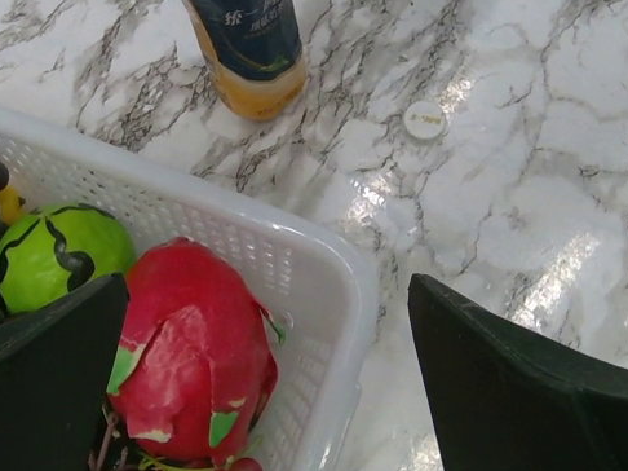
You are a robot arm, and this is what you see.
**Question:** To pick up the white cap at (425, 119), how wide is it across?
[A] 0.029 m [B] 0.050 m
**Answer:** [A]

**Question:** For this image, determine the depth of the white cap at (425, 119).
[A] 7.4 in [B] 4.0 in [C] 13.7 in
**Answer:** [C]

